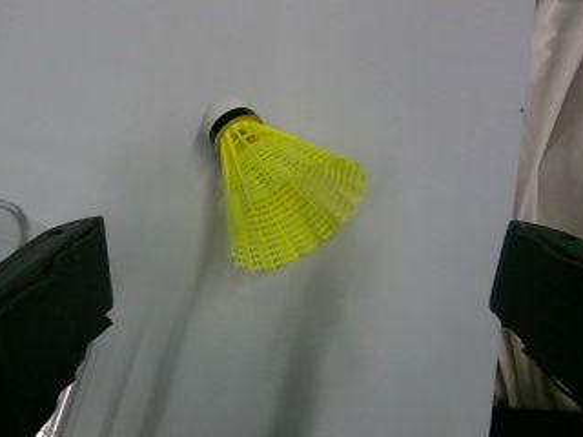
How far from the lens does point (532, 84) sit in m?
0.251

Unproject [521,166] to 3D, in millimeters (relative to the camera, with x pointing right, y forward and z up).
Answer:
(129, 230, 29)

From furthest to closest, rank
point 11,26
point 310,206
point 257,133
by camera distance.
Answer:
point 11,26, point 310,206, point 257,133

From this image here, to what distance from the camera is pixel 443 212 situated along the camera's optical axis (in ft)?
0.663

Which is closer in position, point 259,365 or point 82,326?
point 82,326

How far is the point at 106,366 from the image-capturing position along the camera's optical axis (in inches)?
6.79

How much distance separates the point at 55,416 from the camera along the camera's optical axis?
158 millimetres

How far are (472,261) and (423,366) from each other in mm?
56

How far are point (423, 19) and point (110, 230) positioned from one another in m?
0.211

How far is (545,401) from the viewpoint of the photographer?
189 millimetres

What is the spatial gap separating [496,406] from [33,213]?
0.790 ft

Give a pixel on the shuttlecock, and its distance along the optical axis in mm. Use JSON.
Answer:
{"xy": [288, 199], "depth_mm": 198}

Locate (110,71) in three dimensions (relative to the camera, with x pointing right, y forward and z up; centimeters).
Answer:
(-10.2, 21.5, 8.3)

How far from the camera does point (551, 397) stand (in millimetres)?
189

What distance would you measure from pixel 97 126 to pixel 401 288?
177 mm

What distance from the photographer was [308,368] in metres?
0.178

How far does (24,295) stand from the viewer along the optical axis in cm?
6.0

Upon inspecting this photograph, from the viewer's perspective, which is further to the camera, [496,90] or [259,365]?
[496,90]
